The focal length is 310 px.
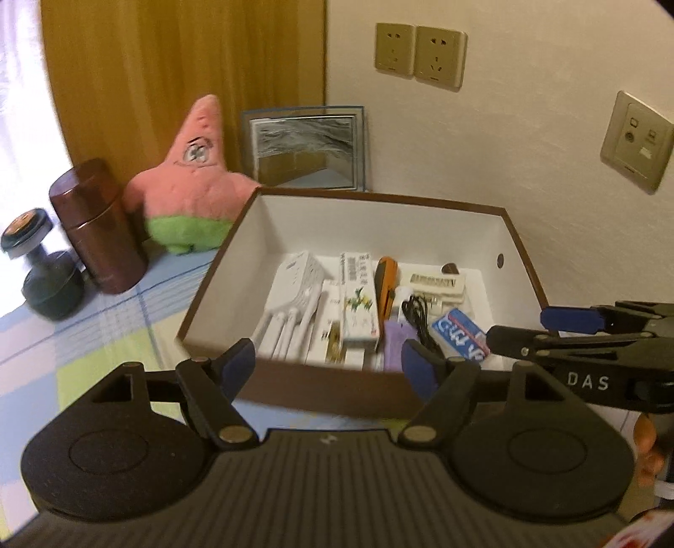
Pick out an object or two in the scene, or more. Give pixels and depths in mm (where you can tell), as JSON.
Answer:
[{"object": "checked cloth", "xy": [84, 337], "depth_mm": 351}, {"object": "brown cylinder tin", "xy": [97, 228], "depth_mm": 348}, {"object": "white router", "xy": [297, 282], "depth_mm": 367}, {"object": "black dumbbell", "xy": [42, 270]}, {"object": "orange utility knife", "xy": [385, 286], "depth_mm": 389}, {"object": "blue-and-white pack", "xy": [458, 332], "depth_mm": 333}]

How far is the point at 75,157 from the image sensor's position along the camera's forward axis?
34.4 centimetres

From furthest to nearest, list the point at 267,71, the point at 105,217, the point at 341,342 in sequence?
the point at 267,71
the point at 105,217
the point at 341,342

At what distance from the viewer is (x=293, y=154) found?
526mm

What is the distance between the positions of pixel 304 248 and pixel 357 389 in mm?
266

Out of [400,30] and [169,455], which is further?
[400,30]

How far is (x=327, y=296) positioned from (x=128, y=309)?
0.973ft

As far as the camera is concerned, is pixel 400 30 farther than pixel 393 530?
Yes

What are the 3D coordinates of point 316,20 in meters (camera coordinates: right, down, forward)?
(-0.023, -0.470, 0.458)

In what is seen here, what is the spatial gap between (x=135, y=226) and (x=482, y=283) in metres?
0.54

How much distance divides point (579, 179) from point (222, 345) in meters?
0.45

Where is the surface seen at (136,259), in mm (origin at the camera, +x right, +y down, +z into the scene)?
(-301, -15, 426)

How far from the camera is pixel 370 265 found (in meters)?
0.37

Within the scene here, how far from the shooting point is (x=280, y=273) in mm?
405

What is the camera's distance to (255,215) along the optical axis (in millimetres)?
400

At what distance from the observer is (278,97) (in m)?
0.52

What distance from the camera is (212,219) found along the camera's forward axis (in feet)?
1.41

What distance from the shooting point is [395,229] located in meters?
0.42
